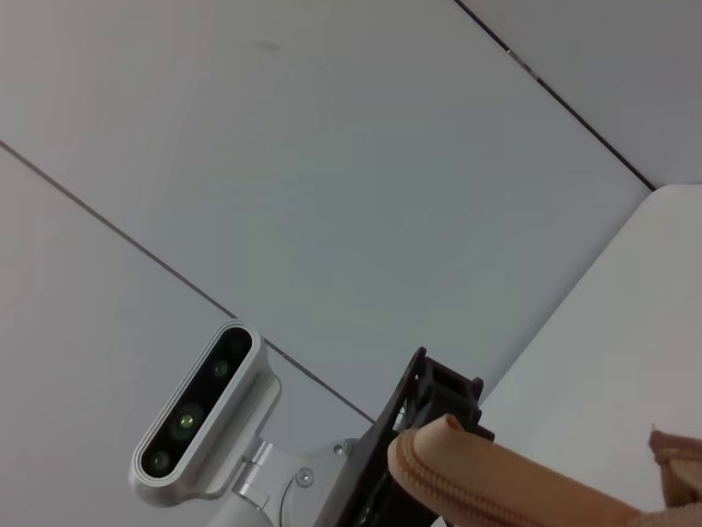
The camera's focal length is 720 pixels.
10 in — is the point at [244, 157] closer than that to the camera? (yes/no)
no
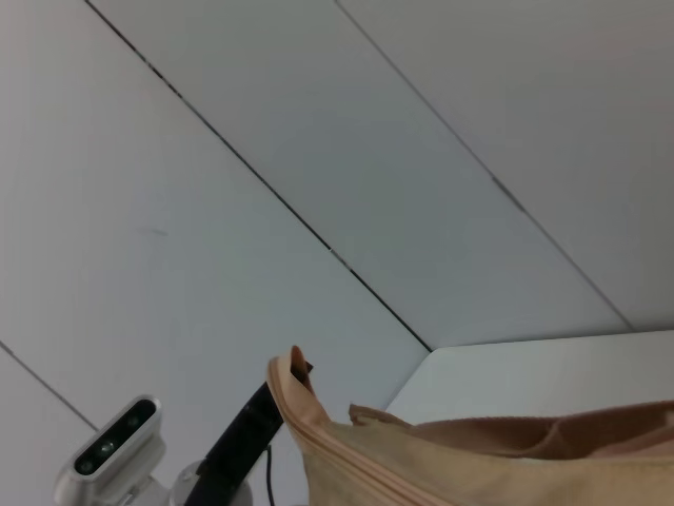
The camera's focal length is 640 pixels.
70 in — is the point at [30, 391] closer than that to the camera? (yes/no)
yes
